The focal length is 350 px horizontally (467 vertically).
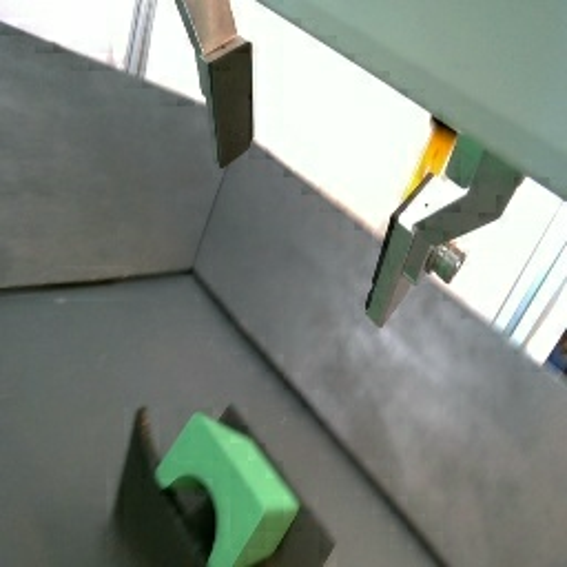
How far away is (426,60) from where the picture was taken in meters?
0.061

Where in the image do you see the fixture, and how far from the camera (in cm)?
(156, 488), 20.4 cm

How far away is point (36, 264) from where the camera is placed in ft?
1.148

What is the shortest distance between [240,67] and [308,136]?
0.506m

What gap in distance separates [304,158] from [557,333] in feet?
1.374

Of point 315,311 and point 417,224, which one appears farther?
point 315,311

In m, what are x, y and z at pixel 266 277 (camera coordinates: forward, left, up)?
(0.482, 0.014, 0.008)

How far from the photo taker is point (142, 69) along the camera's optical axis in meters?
0.905

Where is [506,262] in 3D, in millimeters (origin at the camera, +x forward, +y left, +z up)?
(481, -320, 24)

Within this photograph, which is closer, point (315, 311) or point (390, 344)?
point (390, 344)

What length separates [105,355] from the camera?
0.335 m

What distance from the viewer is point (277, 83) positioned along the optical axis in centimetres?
64.9

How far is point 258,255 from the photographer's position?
0.500 meters

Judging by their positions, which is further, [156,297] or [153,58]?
[153,58]

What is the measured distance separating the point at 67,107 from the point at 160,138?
12.1 cm

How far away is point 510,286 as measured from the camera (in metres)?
0.478

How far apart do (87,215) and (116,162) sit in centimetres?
6.7

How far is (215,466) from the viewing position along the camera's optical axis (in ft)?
0.622
